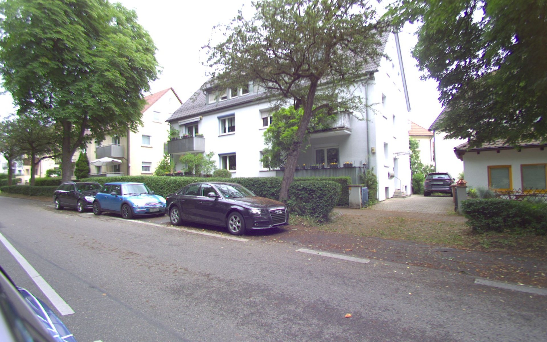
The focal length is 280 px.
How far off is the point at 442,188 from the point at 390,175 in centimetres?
418

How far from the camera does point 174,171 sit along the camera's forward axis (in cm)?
2520

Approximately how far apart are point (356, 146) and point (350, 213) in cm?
588

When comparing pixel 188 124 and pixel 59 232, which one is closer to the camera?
pixel 59 232

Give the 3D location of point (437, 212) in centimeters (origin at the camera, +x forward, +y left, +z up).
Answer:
(1110, -656, -161)

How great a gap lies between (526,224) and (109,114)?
25.4 metres

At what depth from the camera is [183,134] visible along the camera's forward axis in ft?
81.2

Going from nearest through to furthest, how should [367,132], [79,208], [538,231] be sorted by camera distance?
1. [538,231]
2. [79,208]
3. [367,132]

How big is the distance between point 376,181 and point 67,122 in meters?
22.2

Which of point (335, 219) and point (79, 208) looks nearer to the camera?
point (335, 219)

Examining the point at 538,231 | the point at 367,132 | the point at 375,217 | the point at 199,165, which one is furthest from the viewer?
the point at 199,165

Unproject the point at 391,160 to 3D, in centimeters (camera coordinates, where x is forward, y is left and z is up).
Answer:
(1790, -770, 56)

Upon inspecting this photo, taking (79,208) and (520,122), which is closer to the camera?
(520,122)

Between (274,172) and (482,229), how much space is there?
13152 millimetres

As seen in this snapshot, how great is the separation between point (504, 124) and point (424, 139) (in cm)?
3469

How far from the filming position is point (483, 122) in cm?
759

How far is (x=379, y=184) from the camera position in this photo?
15143 mm

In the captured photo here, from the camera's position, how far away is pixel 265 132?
15.9 metres

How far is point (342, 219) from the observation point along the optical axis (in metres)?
9.82

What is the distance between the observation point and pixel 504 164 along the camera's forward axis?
12.4 meters

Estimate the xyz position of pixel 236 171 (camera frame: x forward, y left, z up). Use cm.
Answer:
(2135, 247, -11)

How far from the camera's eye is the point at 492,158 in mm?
12497

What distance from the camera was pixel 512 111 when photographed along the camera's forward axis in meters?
7.96
